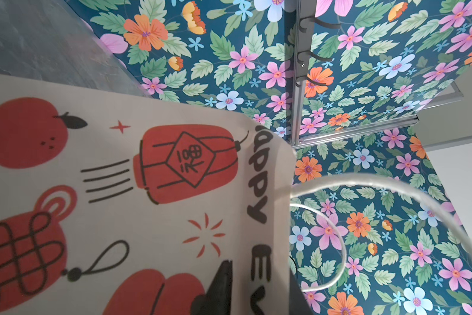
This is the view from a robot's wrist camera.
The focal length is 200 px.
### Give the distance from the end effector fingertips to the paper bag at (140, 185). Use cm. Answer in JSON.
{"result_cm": 7.0}

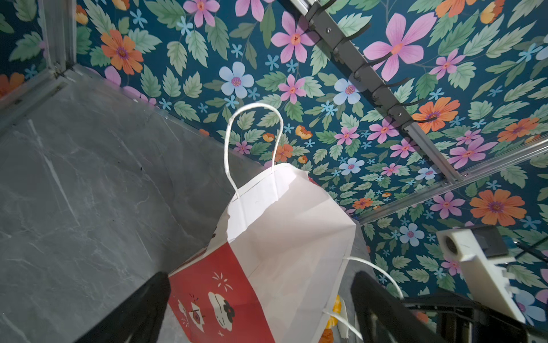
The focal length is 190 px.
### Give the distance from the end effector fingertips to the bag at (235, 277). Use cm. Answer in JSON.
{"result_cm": 8.6}

